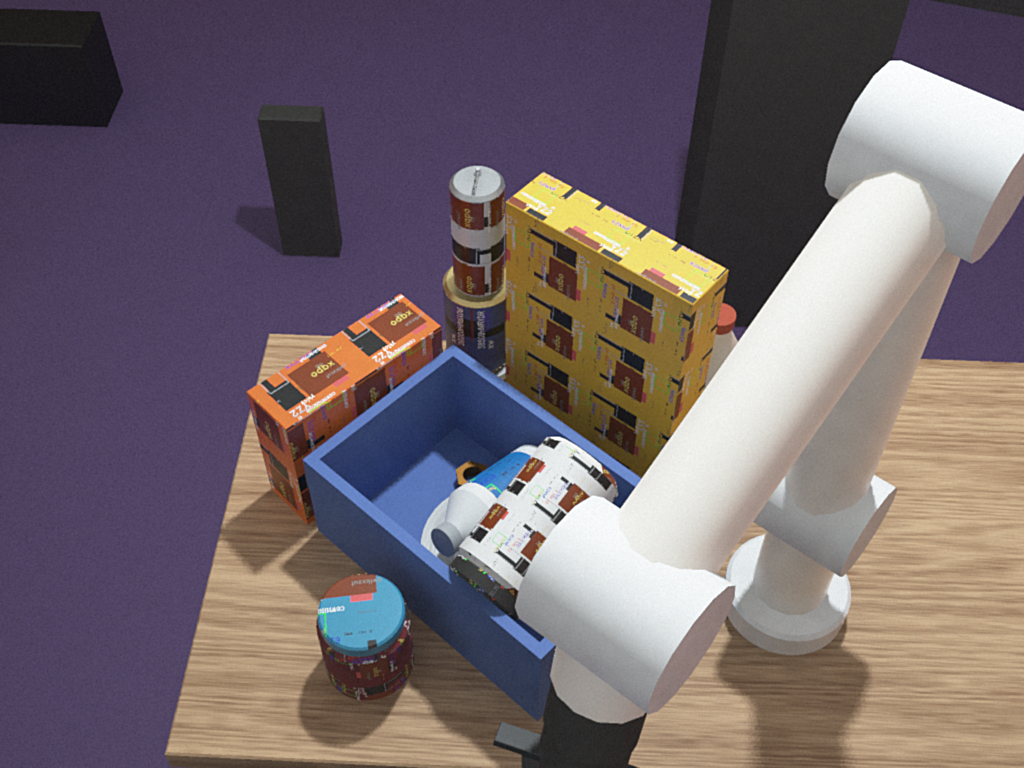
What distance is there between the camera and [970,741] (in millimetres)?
1042

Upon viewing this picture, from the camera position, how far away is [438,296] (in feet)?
8.511

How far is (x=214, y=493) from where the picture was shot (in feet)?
7.367

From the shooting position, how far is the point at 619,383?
3.699 feet

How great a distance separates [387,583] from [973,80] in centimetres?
269.1

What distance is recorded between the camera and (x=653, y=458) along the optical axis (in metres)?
1.167

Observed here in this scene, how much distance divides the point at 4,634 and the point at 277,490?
1117mm

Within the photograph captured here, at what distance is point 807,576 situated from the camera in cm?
103.2

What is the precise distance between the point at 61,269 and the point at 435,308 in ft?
2.826

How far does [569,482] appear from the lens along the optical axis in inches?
39.33

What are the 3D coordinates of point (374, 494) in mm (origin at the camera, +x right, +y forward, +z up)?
(-143, 1208, -115)

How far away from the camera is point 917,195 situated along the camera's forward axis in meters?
0.673

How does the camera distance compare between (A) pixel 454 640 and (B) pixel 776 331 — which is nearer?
(B) pixel 776 331

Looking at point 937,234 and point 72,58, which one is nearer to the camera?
point 937,234

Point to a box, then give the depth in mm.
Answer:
(605, 320), 1081 mm

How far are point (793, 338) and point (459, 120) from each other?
8.013 ft

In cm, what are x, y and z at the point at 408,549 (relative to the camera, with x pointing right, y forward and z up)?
(-9.2, 103.1, -14.6)

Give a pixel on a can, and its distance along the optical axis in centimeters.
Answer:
[478,231], 112.2 centimeters

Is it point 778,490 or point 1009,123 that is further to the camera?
point 778,490
